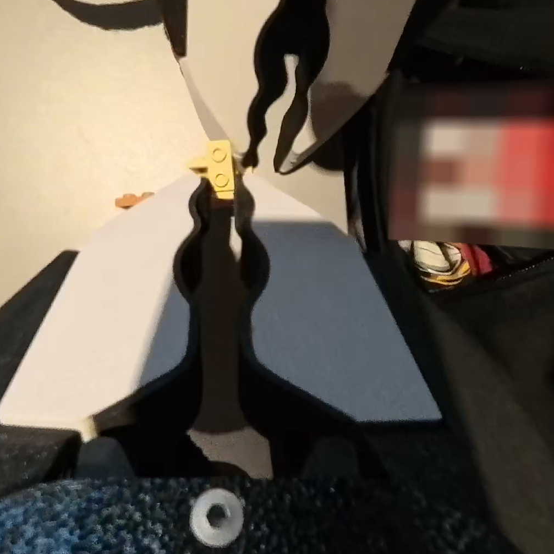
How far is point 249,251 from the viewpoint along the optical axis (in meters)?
0.104

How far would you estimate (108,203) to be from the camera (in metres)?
0.173

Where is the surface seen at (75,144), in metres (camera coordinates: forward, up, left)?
(0.168, 0.055, 0.084)

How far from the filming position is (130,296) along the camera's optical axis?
8.2 cm

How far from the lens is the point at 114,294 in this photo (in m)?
0.082

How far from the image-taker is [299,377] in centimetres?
7.2

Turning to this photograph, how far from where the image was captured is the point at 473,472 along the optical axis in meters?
0.065

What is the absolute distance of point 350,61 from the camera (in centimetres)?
13.4

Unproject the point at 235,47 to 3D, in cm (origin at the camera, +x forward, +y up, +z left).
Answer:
(12.3, 6.9, 1.3)

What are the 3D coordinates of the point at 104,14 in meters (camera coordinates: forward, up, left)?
(0.162, 0.108, 0.071)

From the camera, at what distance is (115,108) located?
0.168 m

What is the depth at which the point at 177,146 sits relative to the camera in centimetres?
17.5
